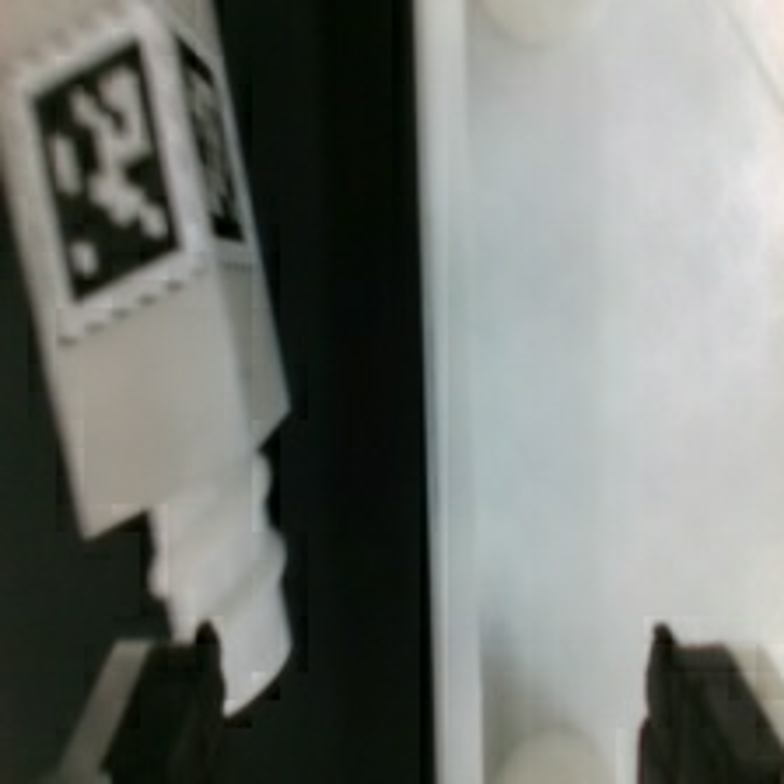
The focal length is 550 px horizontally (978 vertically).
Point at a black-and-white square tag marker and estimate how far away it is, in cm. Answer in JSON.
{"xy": [96, 127], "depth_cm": 9.0}
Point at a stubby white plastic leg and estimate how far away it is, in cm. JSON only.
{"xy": [218, 558], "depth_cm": 10.3}
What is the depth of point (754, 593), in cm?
12.2
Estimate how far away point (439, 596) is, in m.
0.123
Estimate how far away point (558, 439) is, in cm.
12.0
